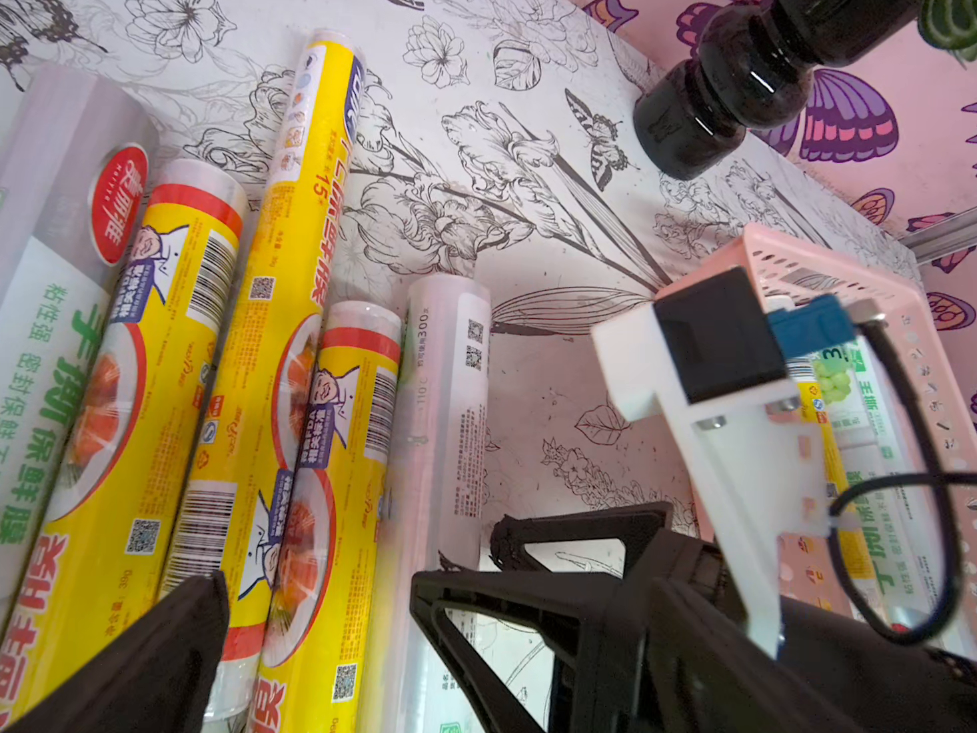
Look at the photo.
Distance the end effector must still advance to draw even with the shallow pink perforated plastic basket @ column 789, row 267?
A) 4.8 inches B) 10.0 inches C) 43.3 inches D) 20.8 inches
B
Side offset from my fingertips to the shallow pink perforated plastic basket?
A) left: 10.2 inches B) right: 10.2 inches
B
